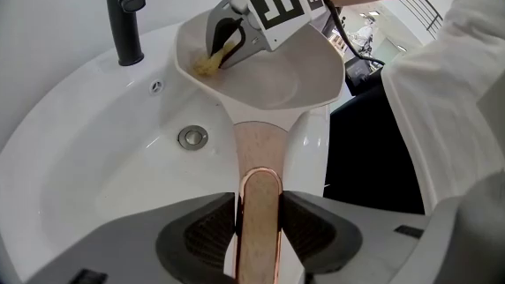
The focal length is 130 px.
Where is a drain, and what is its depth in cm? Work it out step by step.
Pixel: (192, 138)
Edges: (183, 147), (202, 128)
Span in the image = √((202 - 183)² + (147 - 128)²) = 27 px
Physical span ≈ 5.3 cm
Distance = focal length · physical span / span in the image = 130 · 5.3 / 27 = 25.5 cm
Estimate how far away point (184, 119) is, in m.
0.263
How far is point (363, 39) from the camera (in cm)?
232.1
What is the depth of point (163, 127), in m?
0.234
